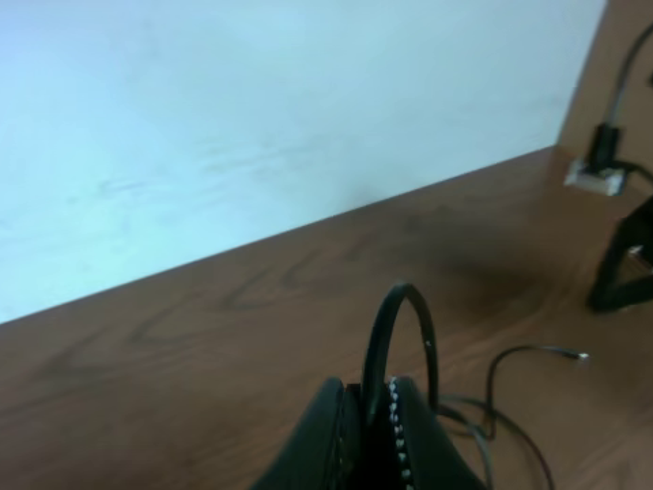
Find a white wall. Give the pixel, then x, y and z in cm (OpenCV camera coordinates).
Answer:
(203,123), at (-15.1, -15.1, 56.4)

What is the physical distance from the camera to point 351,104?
0.665 metres

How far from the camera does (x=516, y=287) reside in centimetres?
65.6

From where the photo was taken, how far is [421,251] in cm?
71.5

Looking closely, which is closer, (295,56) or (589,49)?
(295,56)

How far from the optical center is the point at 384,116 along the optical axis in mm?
714

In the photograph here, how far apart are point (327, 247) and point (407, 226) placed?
0.507ft

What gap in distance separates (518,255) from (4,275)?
2.347 feet

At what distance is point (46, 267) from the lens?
0.563 meters

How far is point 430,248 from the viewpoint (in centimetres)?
72.2

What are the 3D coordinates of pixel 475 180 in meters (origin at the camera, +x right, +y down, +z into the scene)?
(0.315, -0.136, 0.906)

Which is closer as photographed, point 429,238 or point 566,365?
point 566,365

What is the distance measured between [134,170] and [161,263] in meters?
0.148

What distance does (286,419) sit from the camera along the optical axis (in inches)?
19.01

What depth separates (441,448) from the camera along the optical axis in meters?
0.062

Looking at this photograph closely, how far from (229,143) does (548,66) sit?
0.690m

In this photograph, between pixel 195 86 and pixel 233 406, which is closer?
pixel 233 406

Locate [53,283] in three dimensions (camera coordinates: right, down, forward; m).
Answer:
(-0.337, 0.048, 0.581)
